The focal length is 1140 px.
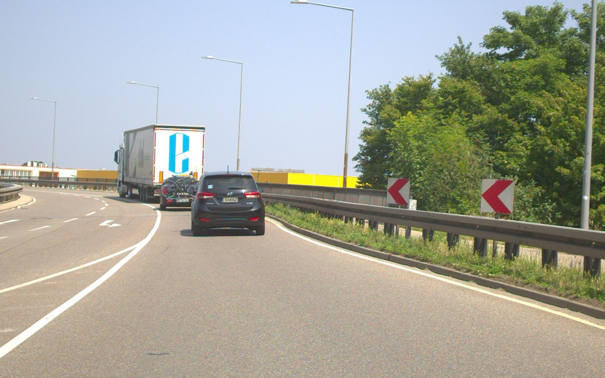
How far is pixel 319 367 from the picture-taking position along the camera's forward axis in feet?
29.9

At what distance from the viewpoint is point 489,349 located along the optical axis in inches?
391

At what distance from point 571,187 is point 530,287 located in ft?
65.5

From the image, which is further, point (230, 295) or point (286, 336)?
point (230, 295)

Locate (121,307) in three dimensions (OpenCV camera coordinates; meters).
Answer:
(-2.07, 1.34, 13.11)

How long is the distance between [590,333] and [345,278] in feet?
19.3

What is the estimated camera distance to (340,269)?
59.6ft

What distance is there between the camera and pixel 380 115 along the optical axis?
49.5 metres

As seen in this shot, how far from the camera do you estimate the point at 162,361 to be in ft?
30.4

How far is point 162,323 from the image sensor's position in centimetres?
1163

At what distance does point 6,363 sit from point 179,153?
1907 inches

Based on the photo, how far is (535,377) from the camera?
8702 millimetres

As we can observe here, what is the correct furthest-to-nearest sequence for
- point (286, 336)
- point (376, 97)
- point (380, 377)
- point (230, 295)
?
point (376, 97) → point (230, 295) → point (286, 336) → point (380, 377)

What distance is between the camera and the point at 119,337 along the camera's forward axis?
10.6 m

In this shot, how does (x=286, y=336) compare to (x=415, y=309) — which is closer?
(x=286, y=336)

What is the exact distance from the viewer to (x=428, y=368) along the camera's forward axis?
29.3 ft

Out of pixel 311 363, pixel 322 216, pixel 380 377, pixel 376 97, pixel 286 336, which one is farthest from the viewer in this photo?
pixel 376 97

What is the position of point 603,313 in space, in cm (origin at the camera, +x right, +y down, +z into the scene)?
(314, 129, 1194)

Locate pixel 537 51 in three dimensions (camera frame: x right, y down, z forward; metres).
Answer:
(9.40, -5.46, 45.78)

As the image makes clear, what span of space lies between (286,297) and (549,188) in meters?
26.8

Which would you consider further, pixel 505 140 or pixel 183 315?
pixel 505 140

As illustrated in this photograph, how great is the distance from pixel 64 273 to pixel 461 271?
5935 millimetres

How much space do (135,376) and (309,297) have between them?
5605 mm
